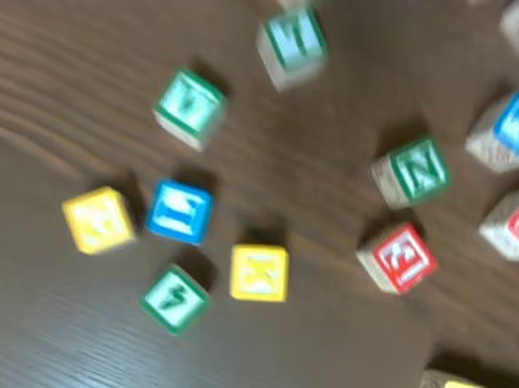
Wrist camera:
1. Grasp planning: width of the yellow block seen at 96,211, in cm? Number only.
3.2
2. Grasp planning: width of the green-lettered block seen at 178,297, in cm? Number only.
3.1
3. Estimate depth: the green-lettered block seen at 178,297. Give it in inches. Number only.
10.6
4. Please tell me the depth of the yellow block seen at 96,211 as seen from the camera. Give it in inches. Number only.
10.6
